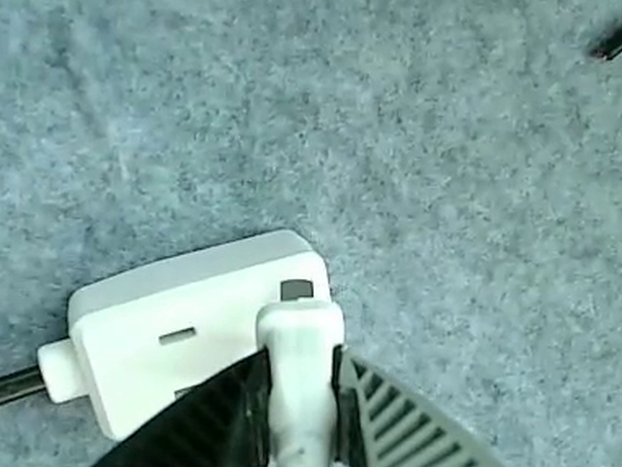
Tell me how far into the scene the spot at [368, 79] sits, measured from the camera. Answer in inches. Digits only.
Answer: 6.1
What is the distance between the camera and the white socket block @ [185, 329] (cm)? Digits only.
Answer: 14.3
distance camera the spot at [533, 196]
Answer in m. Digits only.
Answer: 0.174
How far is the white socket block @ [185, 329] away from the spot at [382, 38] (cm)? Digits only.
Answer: 7.1
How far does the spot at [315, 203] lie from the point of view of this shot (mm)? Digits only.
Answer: 158
